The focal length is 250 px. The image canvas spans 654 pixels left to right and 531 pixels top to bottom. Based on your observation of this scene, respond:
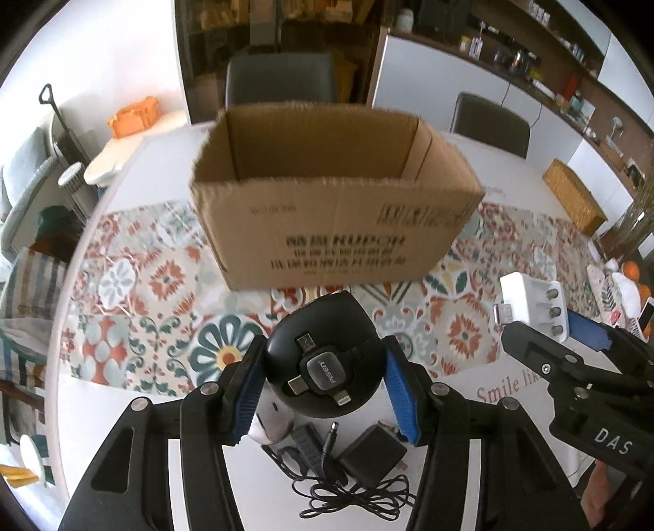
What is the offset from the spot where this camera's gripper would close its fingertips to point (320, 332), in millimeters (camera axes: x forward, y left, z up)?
(-24, 1, 11)

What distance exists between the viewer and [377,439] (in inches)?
7.23

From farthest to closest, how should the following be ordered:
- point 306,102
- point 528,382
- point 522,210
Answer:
point 306,102
point 522,210
point 528,382

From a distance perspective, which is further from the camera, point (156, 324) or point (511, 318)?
point (156, 324)

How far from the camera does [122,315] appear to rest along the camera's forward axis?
0.239m

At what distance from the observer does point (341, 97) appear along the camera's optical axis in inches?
38.79

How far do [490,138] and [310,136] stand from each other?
2.275ft

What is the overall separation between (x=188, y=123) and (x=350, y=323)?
4.244 ft

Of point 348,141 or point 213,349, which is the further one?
point 348,141

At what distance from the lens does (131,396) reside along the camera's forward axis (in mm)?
195

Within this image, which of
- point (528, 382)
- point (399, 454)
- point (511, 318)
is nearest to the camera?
point (511, 318)

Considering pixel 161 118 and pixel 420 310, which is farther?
pixel 161 118

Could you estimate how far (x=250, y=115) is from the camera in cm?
21.9

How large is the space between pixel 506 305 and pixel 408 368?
82 millimetres

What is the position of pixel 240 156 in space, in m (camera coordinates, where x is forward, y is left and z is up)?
(0.259, 0.099, 0.143)

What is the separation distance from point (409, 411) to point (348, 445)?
0.175 meters

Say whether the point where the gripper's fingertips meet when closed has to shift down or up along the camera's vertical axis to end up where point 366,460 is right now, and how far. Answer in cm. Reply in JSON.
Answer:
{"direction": "down", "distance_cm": 12.2}

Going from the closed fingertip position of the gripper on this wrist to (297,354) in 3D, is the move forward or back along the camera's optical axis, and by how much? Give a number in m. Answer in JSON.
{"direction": "back", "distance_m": 0.026}

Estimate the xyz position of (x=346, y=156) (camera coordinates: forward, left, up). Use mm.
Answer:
(280, -26, 148)

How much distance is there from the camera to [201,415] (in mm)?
61

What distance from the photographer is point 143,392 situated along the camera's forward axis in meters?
0.201

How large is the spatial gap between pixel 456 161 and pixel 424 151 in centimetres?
6.0

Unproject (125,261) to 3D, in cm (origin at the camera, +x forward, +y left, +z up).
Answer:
(27.8, 28.5, 2.3)

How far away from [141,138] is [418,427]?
4.901 ft

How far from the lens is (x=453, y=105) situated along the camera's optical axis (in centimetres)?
83.3

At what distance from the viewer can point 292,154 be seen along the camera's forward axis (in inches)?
10.63

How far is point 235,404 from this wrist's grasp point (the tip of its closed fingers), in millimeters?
66
